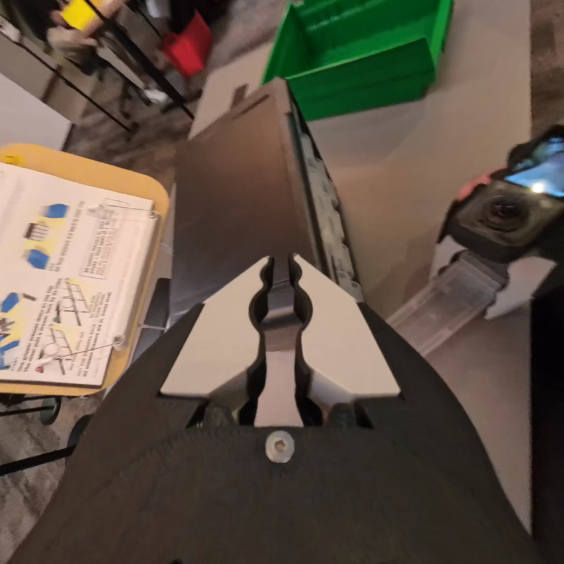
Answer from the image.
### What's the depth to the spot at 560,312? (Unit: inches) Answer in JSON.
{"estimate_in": 10.4}

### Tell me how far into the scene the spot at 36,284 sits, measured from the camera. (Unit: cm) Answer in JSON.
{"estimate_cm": 31.9}

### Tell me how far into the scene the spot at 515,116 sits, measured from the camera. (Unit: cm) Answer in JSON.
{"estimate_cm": 33.1}

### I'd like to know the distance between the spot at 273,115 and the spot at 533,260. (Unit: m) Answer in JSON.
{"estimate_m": 0.271}

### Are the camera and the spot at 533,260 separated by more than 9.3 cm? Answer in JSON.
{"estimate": true}

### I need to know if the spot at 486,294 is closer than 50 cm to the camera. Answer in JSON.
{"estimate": true}

